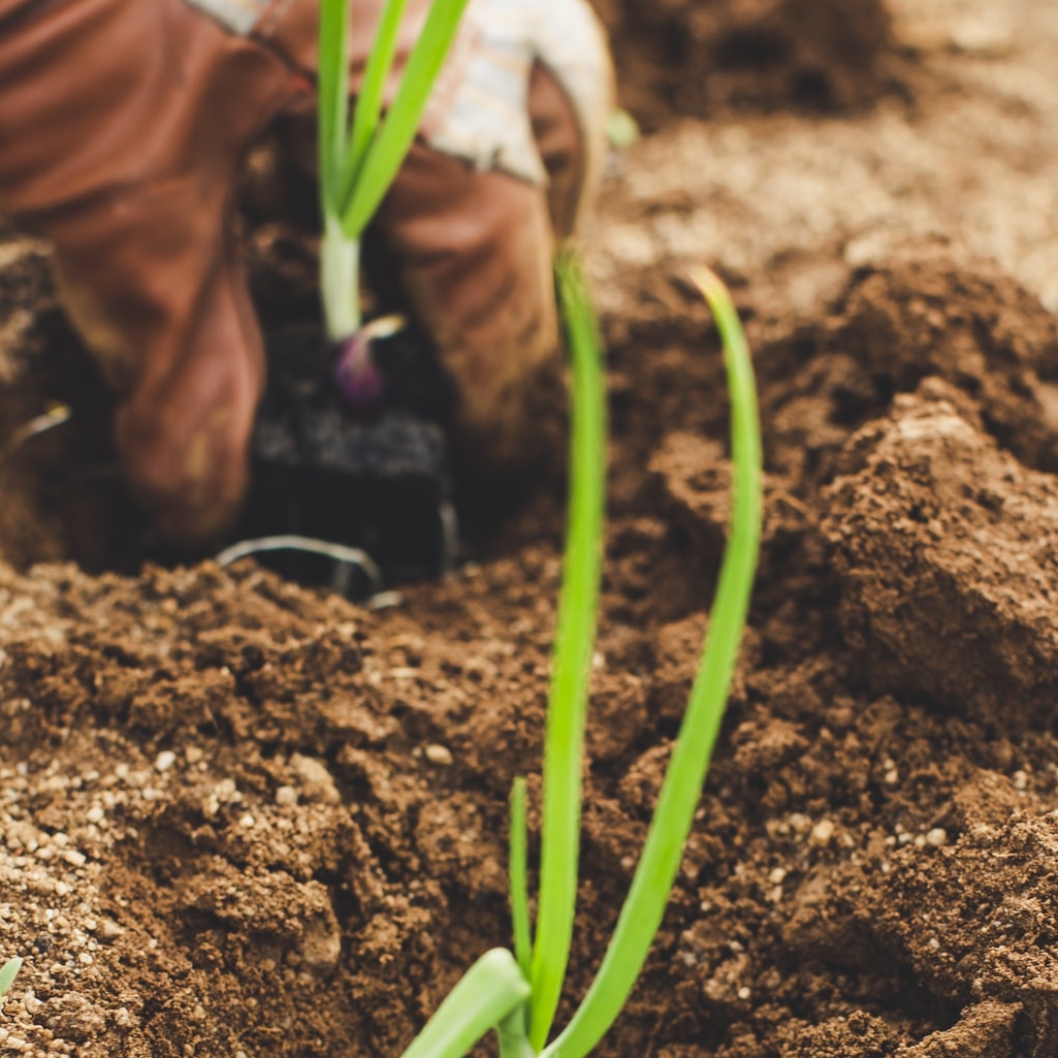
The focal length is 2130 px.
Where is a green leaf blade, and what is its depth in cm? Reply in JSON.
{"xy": [697, 715], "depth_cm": 30.6}
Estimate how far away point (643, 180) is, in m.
0.571
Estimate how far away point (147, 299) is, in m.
0.439
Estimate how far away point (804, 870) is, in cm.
40.2
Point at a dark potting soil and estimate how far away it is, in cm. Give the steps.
Location: (354, 458)
Edge pixels: (309, 325), (399, 581)
Apparent size = √((399 − 309)² + (581 − 325)²) = 271 px
True size ≈ 5.9 cm
Depth = focal length × true size ÷ apparent size = 2130 × 5.9 ÷ 271 = 46.4 cm
